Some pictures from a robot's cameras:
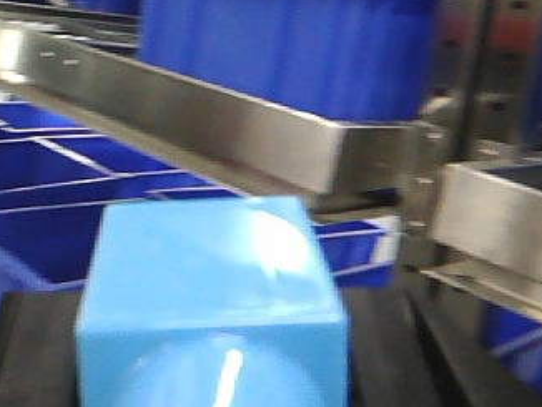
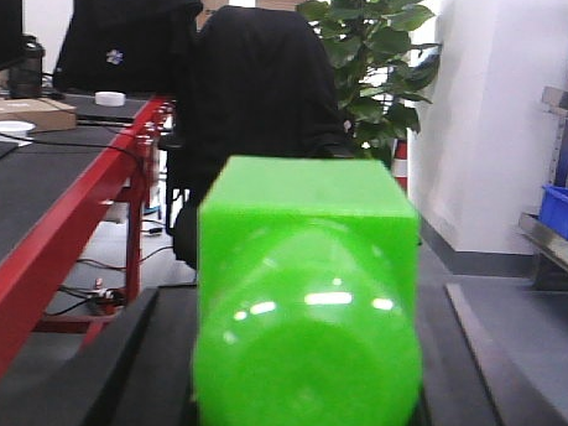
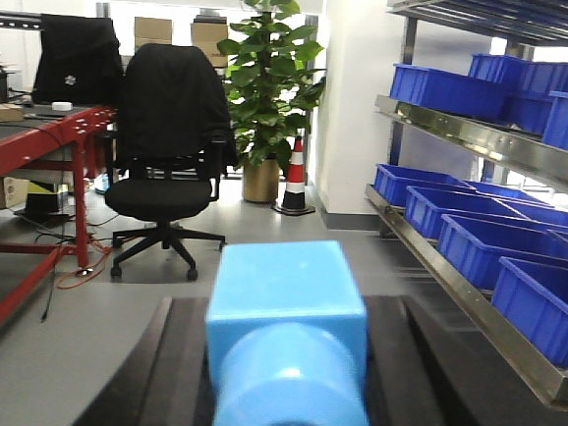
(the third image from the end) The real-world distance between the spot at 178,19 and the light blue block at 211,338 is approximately 920 mm.
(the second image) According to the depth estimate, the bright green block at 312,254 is 86 mm from the camera.
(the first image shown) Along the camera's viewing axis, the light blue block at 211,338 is 94 mm out.
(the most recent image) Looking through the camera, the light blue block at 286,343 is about 79 mm away.
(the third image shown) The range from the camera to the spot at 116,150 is 2677 mm.
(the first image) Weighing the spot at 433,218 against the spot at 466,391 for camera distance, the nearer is the spot at 466,391.
